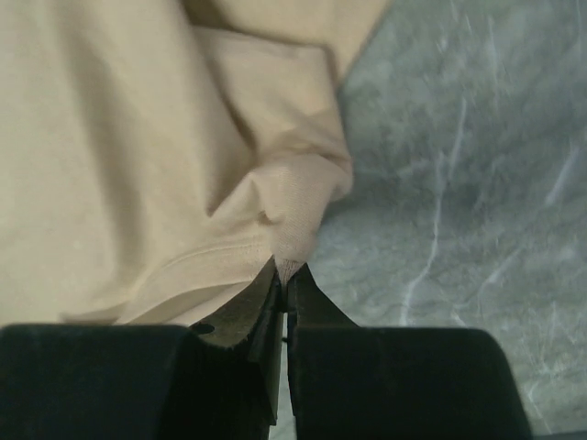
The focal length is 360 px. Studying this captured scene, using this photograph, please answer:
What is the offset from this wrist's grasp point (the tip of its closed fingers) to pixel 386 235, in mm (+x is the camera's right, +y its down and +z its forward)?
(46, -10, 23)

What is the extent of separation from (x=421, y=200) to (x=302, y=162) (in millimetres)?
57

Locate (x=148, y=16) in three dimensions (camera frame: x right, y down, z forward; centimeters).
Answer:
(-6.1, -8.1, 14.2)

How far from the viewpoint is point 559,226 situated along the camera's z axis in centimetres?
15.4

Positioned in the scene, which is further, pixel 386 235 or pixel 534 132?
pixel 386 235

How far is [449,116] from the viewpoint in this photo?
145 mm

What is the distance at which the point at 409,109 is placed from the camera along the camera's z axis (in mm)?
147

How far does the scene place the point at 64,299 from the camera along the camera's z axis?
0.747 feet

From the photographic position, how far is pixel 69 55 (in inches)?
6.28

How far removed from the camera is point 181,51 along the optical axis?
0.146 m

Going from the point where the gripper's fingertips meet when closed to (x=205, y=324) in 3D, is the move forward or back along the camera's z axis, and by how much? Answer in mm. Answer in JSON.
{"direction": "back", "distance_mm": 71}

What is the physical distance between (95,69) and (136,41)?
28 mm

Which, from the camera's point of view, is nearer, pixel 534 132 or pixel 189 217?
pixel 534 132

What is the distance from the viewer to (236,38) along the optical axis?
0.146m

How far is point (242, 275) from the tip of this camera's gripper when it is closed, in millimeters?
35

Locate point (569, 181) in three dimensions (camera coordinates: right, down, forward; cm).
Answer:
(11.0, -1.5, 14.6)

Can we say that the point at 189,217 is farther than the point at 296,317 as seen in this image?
Yes

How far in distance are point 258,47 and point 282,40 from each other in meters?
0.010

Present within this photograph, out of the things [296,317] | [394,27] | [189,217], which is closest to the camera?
[296,317]

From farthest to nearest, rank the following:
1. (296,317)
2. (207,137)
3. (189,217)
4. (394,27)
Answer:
(189,217) → (207,137) → (394,27) → (296,317)

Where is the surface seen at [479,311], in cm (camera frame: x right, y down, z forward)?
(8.9, 4.6, 17.8)

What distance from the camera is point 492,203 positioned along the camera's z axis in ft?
0.511

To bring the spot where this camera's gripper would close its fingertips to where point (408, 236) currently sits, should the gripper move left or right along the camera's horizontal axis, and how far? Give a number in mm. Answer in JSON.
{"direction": "right", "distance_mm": 56}

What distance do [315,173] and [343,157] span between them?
0.059 feet

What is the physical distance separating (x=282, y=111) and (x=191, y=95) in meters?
0.039

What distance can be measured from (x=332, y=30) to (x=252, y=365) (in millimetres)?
130

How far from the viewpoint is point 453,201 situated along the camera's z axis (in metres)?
0.159
